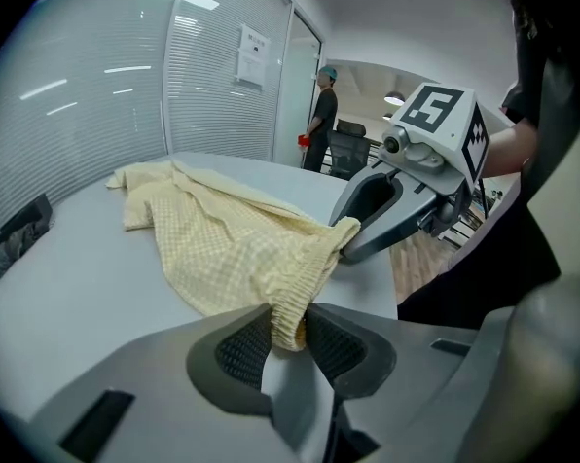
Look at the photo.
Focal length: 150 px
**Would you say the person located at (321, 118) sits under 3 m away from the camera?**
Yes.

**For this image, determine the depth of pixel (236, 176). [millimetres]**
361 mm.

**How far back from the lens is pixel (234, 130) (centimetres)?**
97 cm.

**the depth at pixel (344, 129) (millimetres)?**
1276 mm.

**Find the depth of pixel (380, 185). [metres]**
0.15 m.

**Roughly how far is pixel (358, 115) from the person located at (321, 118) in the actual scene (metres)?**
2.86 m.

